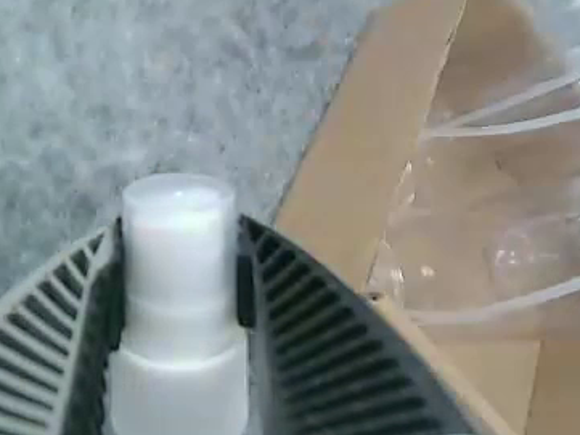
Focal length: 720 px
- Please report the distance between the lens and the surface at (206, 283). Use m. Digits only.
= 0.125
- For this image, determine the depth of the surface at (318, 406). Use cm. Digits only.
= 9.4
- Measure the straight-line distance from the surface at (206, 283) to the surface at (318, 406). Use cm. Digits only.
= 3.8
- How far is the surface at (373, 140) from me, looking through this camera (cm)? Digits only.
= 22.5
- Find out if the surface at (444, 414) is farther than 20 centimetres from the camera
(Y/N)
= N
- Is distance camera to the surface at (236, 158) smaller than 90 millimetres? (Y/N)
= N
